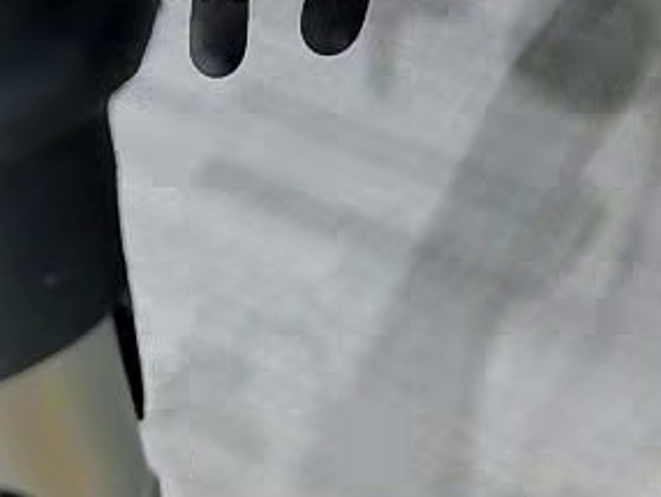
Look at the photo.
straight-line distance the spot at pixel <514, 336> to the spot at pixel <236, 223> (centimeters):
21.1
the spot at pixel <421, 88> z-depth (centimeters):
52.3
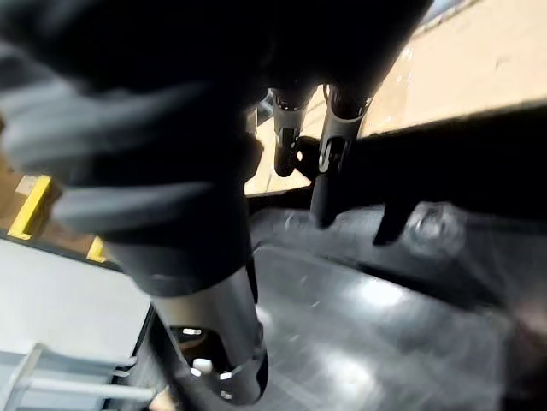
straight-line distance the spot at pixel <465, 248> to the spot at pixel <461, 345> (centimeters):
6.9
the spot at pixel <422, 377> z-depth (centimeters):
11.0
